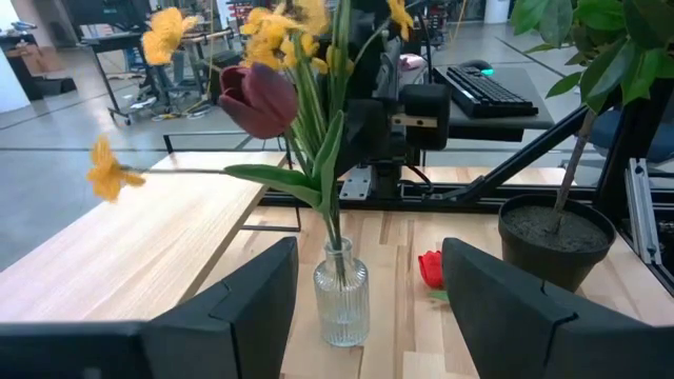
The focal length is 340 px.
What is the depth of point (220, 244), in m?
0.331
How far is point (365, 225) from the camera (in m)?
0.586
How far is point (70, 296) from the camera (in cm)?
28.4
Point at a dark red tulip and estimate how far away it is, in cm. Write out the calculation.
Position in the image: (258, 100)
Endpoints: (236, 123), (277, 72)
Apparent size = sqrt((277 - 236)**2 + (123 - 72)**2) = 65 px
Actual size ~ 4.3 cm
Depth = focal length * actual size / apparent size = 340 * 4.3 / 65 = 22.5 cm
